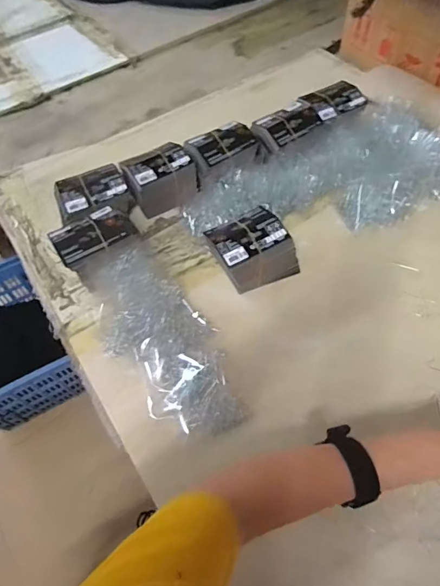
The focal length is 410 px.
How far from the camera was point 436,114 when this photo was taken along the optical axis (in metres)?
0.710

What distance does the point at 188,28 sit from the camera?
1.007 m

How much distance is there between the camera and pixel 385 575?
1.323 ft

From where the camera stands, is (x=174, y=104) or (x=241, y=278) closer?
(x=241, y=278)

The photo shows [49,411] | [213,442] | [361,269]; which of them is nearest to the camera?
[213,442]

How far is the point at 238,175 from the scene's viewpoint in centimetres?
63.6

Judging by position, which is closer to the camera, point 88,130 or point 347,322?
point 347,322

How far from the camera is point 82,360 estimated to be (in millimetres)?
542

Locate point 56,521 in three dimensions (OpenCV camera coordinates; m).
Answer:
(-0.406, 0.570, 1.022)

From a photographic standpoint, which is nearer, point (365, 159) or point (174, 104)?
point (365, 159)

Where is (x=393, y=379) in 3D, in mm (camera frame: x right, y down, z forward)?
(218, 109, 518)

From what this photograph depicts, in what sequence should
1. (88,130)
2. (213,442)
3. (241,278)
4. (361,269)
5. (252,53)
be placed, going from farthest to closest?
(252,53)
(88,130)
(361,269)
(241,278)
(213,442)

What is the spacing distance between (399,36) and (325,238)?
471 millimetres

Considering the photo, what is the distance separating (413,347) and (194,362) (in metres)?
0.288

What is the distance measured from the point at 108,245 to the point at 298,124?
0.378m

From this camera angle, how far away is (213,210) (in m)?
0.621

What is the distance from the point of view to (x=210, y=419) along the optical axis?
0.483m

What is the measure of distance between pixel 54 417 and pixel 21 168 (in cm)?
71.9

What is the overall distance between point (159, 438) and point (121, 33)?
38.30 inches

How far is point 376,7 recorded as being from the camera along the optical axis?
2.628ft

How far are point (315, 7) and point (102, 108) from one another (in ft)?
2.001

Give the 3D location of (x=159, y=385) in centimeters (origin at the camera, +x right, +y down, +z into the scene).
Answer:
(-7.4, 11.4, 50.3)

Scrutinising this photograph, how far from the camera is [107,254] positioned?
0.560 m
